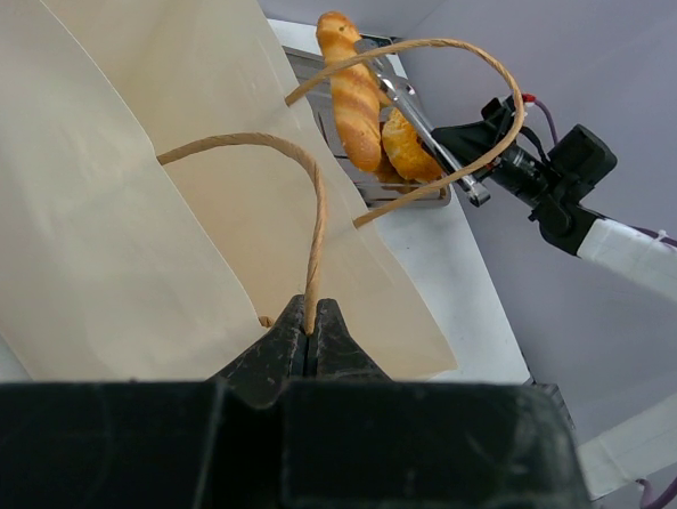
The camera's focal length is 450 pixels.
Question: Say the depth of the point at 549,14. Measure in centimetres. Return JSON.
Answer: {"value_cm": 70.8}

Question: Work out which of the point at 530,243 and the point at 486,143 is closer to the camera. Return JSON.
Answer: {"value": "point at 486,143"}

Question: How much distance separates the camera from the point at 594,209 in centimetres? Return JSON.
Answer: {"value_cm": 72.8}

Question: Judging from the image, how far is the point at 486,143 from the point at 530,243 in centimetres? Return JSON.
Answer: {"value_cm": 30.1}

Question: How far into the scene is the point at 604,405, counting from the camera in centimetres? Return JSON.
Answer: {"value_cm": 79.1}

